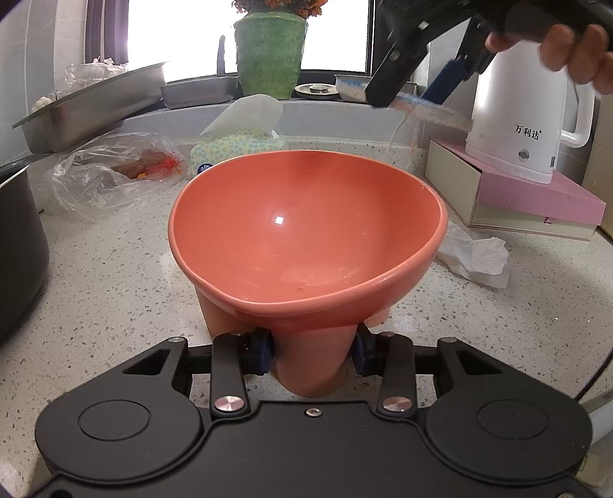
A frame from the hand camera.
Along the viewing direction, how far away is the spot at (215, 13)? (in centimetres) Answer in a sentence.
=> Seen from the camera, the spot at (215, 13) lies at a depth of 45.9 centimetres.
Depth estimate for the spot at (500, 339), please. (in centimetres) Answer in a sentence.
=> From where the picture was taken, the spot at (500, 339) is about 15.9 centimetres away.
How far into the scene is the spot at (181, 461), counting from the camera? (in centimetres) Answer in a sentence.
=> The distance between the lens and the spot at (181, 461) is 3.9 centimetres.
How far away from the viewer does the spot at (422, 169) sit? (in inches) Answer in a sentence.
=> From the viewpoint of this photo, the spot at (422, 169) is 17.0 inches away.
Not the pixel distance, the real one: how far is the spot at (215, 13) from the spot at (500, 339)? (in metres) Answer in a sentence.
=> The actual distance between the spot at (215, 13) and the spot at (500, 339) is close to 0.758 metres.
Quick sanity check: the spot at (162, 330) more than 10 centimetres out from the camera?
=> yes
